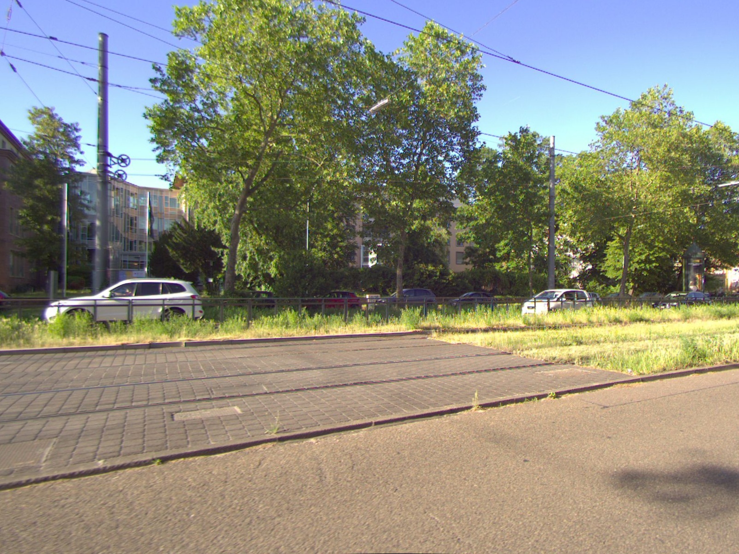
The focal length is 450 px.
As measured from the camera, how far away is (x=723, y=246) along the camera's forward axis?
40671mm

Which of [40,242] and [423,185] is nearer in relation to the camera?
[423,185]

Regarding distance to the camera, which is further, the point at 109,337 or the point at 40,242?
the point at 40,242

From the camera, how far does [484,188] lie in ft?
117

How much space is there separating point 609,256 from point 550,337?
49.2m

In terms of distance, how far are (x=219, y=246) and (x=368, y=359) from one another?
36938 millimetres

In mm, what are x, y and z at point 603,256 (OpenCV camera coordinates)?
(28680, -2368, 53876)

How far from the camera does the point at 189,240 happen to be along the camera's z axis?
5021 centimetres

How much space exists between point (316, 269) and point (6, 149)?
142ft

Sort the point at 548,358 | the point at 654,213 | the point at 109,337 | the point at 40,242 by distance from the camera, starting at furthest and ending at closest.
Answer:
the point at 40,242
the point at 654,213
the point at 109,337
the point at 548,358

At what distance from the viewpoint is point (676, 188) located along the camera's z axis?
33.5 m

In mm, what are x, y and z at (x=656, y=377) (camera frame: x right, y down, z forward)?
(4500, 1512, 6812)

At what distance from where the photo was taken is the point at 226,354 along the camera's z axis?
8467mm

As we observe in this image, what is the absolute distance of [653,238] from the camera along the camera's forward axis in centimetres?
4621

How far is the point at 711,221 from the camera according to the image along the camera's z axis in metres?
40.6

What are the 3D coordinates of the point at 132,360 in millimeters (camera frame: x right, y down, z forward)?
(-3921, 1336, 7866)

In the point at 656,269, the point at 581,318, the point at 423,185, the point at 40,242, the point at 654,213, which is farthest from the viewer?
the point at 656,269

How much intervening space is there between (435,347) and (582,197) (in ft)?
101

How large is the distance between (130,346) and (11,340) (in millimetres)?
2119

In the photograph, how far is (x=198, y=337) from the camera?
1052 cm

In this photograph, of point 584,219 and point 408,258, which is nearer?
point 584,219

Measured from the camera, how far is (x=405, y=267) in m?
44.9

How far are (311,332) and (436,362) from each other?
15.1 feet
